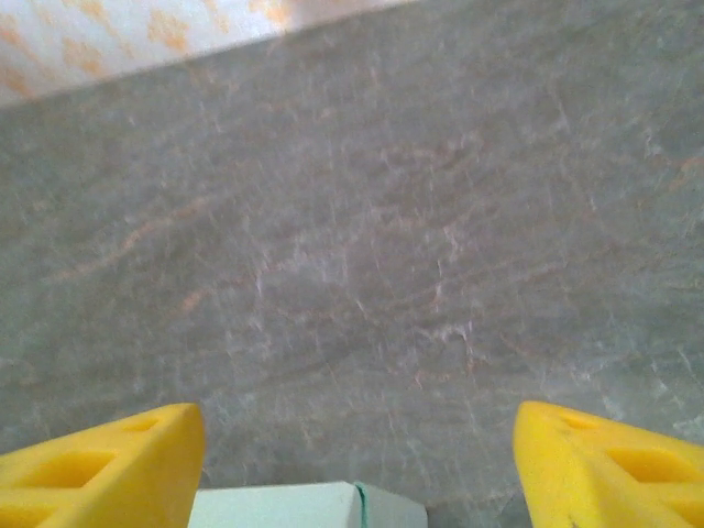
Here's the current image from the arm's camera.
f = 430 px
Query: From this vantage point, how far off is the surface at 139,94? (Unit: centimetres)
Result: 53.7 cm
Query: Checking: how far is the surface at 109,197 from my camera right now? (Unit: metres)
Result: 0.447 m
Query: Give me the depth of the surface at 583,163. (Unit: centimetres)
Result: 29.3 cm
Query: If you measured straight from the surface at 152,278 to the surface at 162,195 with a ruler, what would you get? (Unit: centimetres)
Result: 9.6 cm
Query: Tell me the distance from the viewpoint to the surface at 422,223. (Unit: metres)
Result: 0.309 m
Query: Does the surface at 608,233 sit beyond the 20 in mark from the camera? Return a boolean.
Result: false
